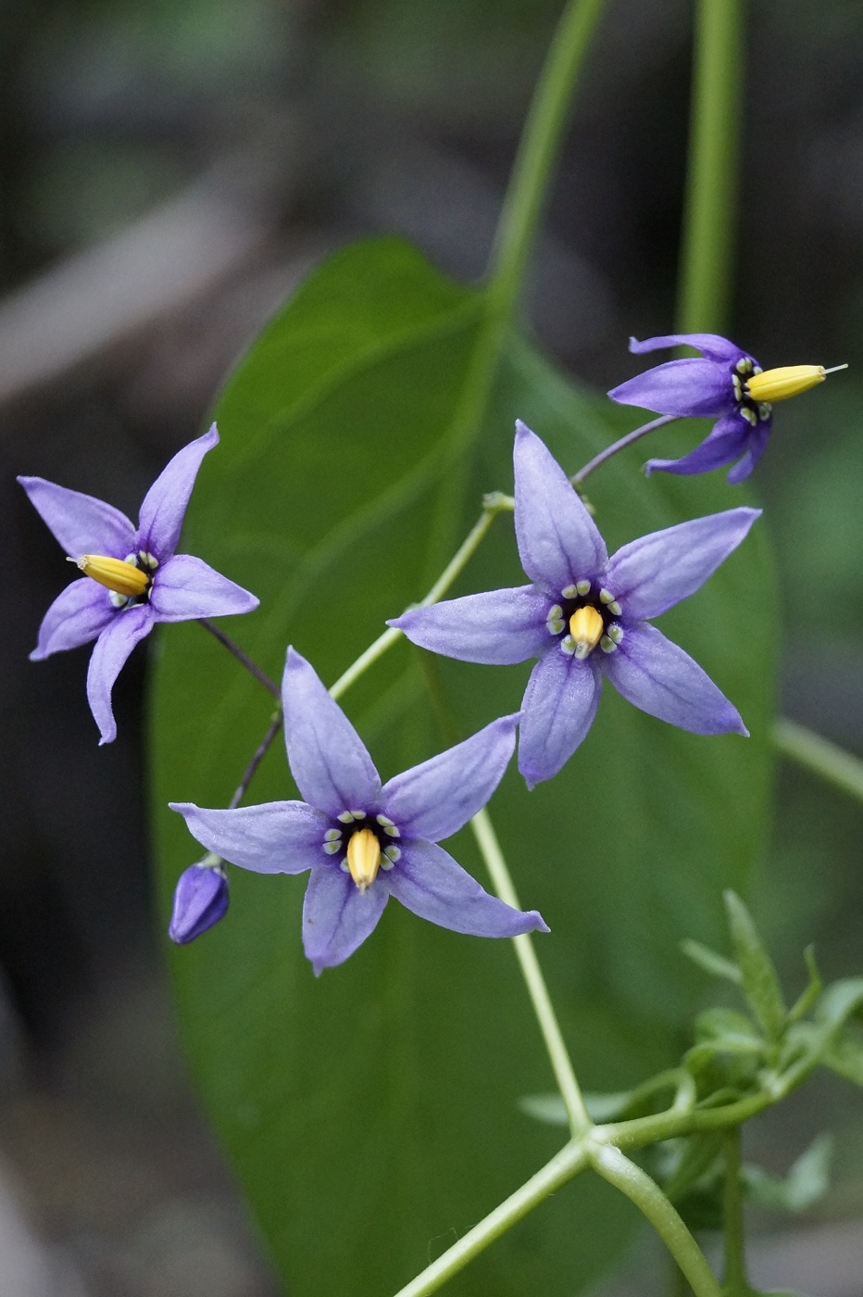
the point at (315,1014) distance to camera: 141 millimetres.
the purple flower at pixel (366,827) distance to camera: 105 millimetres.
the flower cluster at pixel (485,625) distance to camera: 104 millimetres.
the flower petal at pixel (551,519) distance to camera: 105 millimetres.
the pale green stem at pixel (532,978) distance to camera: 114 millimetres.
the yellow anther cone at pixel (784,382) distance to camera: 109 millimetres.
